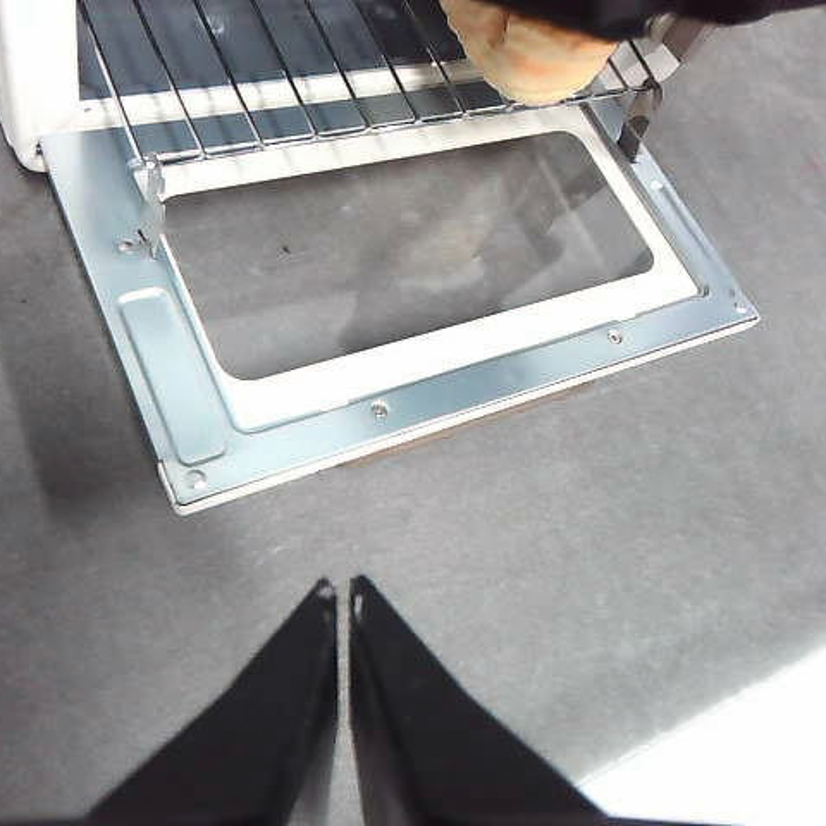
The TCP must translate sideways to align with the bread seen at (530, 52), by 7.0 cm right.
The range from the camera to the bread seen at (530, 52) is 29.7 cm.
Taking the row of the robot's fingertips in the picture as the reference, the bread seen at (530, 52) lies above it.
